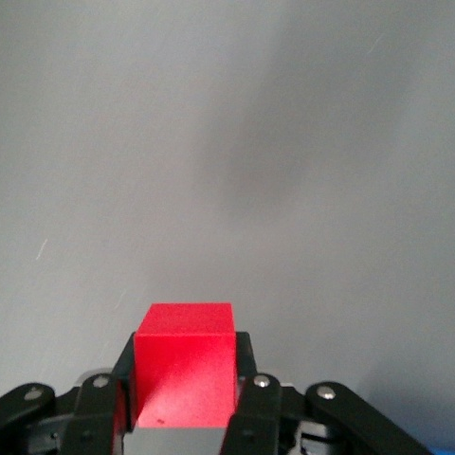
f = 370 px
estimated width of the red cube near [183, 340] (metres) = 0.036
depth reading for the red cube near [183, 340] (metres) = 0.133
